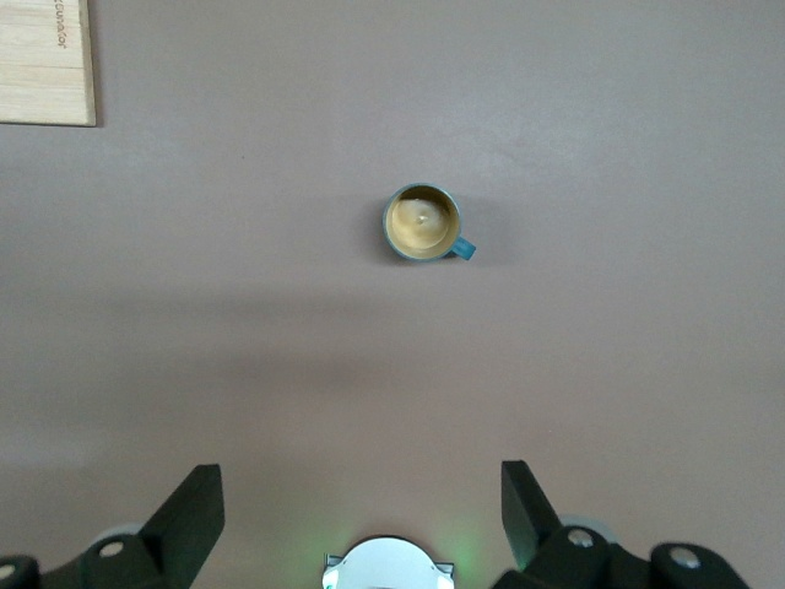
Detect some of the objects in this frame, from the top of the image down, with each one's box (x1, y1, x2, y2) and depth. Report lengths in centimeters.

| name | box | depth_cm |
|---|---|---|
| wooden board | [0, 0, 96, 126] | 56.0 |
| blue mug | [383, 184, 476, 261] | 59.1 |

